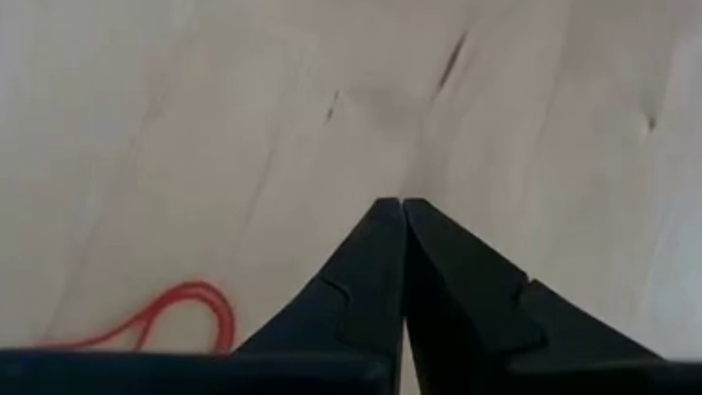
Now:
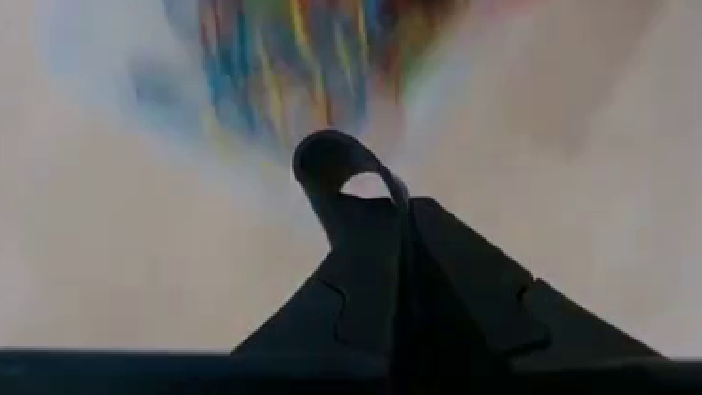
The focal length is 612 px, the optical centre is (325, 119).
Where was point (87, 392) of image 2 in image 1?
on the gripper
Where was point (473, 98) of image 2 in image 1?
out of view
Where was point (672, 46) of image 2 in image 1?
out of view
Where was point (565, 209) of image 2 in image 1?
out of view
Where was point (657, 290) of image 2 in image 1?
out of view
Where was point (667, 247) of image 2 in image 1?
out of view
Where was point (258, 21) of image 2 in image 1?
out of view
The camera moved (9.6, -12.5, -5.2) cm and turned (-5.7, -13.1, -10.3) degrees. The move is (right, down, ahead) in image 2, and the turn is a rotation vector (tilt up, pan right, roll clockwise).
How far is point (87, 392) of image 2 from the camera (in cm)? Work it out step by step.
Same point in image 1: it moves with the camera, so can't triangulate
Depth by eye: about 3.5 cm
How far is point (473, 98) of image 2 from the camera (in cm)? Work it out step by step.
Same point in image 1: out of view, so can't triangulate
Depth by eye: about 27.9 cm
